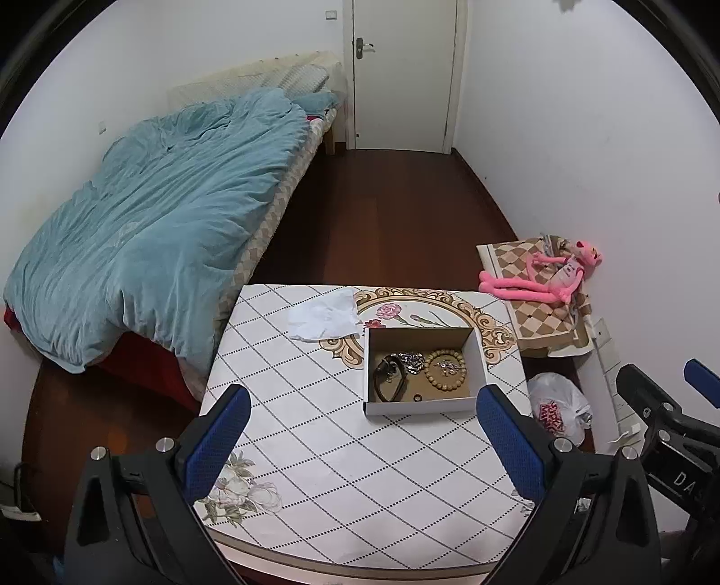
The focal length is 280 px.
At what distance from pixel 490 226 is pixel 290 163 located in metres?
1.194

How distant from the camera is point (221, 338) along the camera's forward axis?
0.524 meters

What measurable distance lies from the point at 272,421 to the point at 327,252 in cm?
101.1

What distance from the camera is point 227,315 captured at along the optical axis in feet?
1.841

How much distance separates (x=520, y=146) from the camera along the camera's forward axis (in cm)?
109.3

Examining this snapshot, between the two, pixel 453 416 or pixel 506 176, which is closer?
pixel 453 416

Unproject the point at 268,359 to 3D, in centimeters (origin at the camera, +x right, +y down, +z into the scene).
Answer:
(-16.4, 9.5, 46.4)

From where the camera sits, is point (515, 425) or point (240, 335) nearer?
point (515, 425)

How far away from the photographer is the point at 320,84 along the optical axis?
1.547 metres

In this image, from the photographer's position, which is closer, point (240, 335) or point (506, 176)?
point (240, 335)

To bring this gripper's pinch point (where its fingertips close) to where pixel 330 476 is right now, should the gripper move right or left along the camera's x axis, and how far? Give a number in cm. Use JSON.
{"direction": "left", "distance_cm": 4.5}

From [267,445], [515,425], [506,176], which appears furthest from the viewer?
[506,176]

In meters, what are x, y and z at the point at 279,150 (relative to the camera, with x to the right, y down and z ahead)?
(-0.285, -0.537, 0.822)

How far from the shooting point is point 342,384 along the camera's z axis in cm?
43.8

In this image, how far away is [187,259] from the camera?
0.432 metres

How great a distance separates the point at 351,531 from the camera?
11.49 inches

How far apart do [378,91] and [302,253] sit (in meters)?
1.595

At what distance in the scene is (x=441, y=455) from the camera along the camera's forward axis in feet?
1.186

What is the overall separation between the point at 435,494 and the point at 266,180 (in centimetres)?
84.0

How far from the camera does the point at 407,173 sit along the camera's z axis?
6.157 feet

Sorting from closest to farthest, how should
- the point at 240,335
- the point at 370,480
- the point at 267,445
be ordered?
1. the point at 370,480
2. the point at 267,445
3. the point at 240,335

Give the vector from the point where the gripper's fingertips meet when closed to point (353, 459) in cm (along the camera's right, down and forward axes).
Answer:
(-1.3, 19.1, 23.2)

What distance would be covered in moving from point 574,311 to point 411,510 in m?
0.885

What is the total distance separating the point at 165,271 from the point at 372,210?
1.308 metres

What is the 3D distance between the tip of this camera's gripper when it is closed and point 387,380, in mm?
325

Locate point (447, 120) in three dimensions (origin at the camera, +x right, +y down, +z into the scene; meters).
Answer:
(0.737, -1.595, 1.916)

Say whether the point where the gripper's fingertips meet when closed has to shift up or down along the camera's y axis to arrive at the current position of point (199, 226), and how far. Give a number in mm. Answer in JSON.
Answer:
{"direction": "up", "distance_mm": 198}
